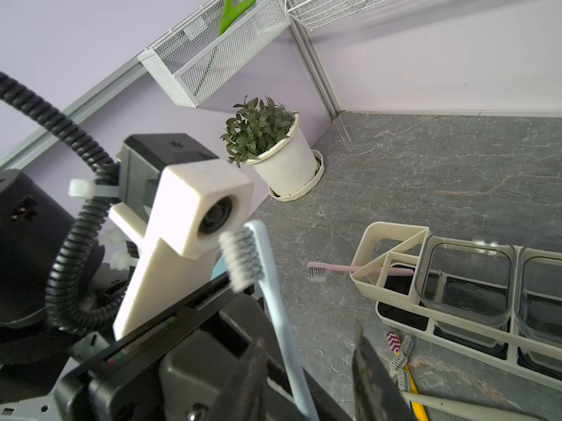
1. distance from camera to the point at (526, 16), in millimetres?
Approximately 339 millimetres.
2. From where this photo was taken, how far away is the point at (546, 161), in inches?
The depth is 13.5 inches.
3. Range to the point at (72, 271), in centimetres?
About 11.7 centimetres.
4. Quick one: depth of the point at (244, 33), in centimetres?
50.1 centimetres from the camera.
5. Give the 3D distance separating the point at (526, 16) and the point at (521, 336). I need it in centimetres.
About 42.7 centimetres, straight-line.
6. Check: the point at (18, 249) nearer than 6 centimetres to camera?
No
